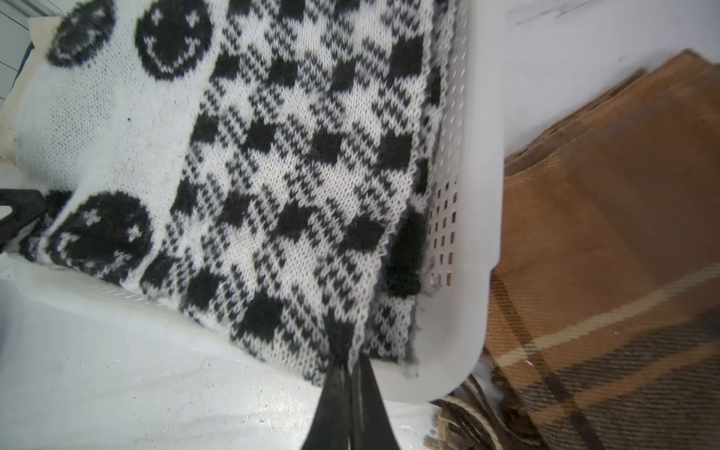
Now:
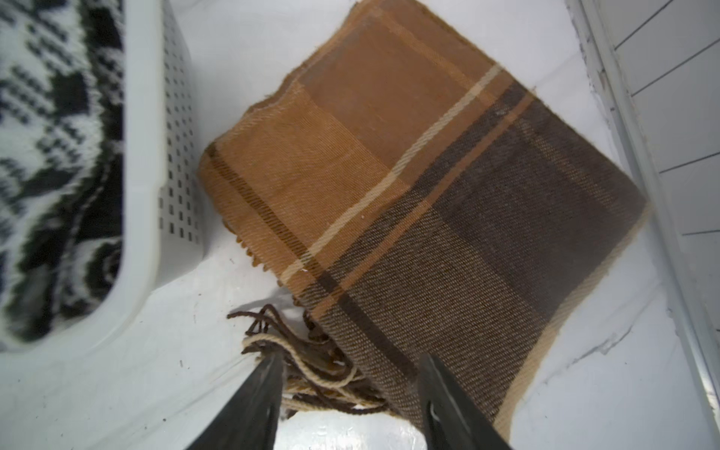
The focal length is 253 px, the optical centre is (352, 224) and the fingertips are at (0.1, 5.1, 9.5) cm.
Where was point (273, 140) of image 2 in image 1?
[516, 213]
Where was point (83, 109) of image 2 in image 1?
[403, 166]
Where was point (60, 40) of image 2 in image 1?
[402, 104]
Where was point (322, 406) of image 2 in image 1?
out of view
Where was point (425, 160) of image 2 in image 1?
[718, 293]
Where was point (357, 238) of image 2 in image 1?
[604, 354]
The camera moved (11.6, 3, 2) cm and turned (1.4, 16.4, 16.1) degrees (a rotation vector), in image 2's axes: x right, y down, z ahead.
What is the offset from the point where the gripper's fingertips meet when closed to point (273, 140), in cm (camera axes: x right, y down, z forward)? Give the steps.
Match in image 1: (516, 213)
Lens distortion: small
With the camera's turn undone = (516, 213) rotated by (-1.4, -16.4, -16.1) degrees = (421, 190)
Disparity in x = 421 - 273 = 148 px
Pixels from centre = 421 - 352 = 69 px
Depth = (focal length × move right - pixels from centre × move ahead) / disparity = (253 × 11.6 - 69 × 2) / 148 = (2934.8 - 138) / 148 = 2796.8 / 148 = 18.9 cm
Right of the camera ≈ -5.9 cm
Down from the camera ≈ -5.8 cm
Offset = (right, down, depth) - fingertips = (-5.9, -5.8, 18.9) - (0.1, 5.1, 9.5) = (-6.0, -10.9, 9.4) cm
Between the fingers? no
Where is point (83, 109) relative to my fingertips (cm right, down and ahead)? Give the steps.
Match in image 1: (403, 166)
Lens distortion: small
With the camera's turn undone = (403, 166) rotated by (-1.4, -16.4, -16.1) degrees = (314, 171)
Disparity in x = 314 - 83 = 231 px
Pixels from centre = 314 - 352 = -38 px
Depth = (focal length × move right - pixels from centre × move ahead) / disparity = (253 × 11.6 - (-38) × 2) / 231 = (2934.8 - (-76)) / 231 = 3010.8 / 231 = 13.0 cm
Right of the camera ≈ -13.9 cm
Down from the camera ≈ -5.5 cm
Offset = (right, down, depth) - fingertips = (-13.9, -5.5, 13.0) - (0.1, 5.1, 9.5) = (-14.0, -10.6, 3.5) cm
Between the fingers? no
